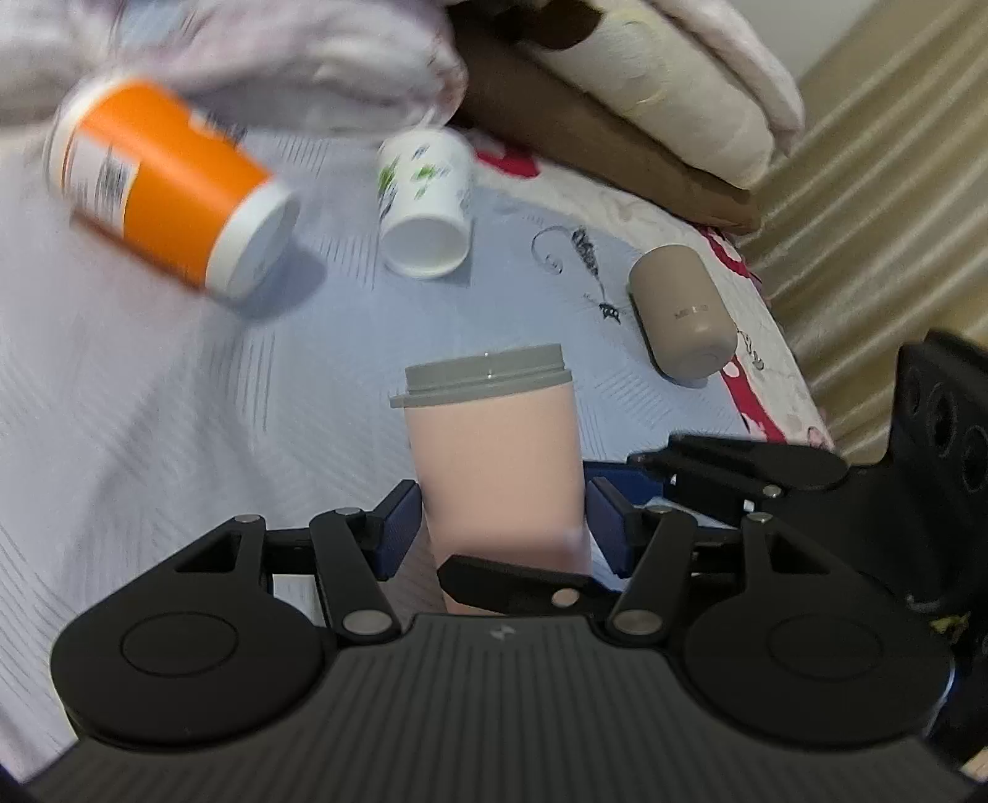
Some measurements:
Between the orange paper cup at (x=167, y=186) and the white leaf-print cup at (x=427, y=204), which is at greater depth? The white leaf-print cup
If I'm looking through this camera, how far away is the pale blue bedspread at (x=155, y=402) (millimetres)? 150 millimetres
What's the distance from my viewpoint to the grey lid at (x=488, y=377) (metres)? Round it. 0.14 metres
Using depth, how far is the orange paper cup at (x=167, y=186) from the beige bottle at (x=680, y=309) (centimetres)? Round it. 35 centimetres
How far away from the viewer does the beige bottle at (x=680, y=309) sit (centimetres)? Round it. 35 centimetres
